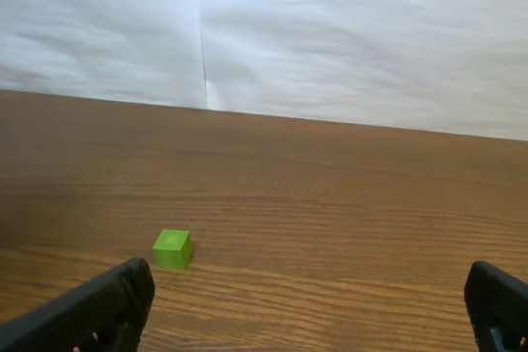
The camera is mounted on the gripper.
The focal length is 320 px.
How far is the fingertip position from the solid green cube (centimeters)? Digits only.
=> 23.6
